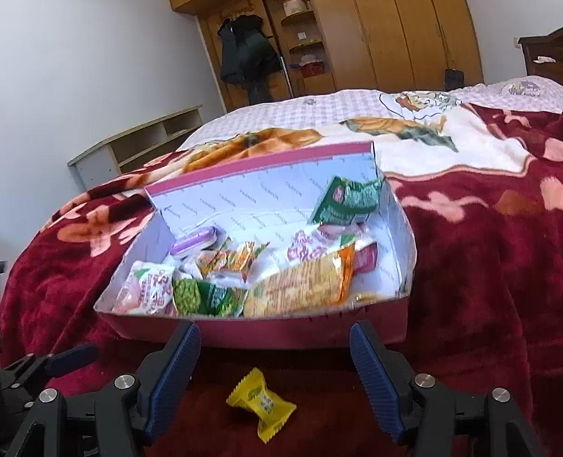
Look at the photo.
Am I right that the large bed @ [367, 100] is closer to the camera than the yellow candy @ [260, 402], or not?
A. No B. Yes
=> A
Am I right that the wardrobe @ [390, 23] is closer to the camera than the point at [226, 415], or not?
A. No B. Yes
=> A
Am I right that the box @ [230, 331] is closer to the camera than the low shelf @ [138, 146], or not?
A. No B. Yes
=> B
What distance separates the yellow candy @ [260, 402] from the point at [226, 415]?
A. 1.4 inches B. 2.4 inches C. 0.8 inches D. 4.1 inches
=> A
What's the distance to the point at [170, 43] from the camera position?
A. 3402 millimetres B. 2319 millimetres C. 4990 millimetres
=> B
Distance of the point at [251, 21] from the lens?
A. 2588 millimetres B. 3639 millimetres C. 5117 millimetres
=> A
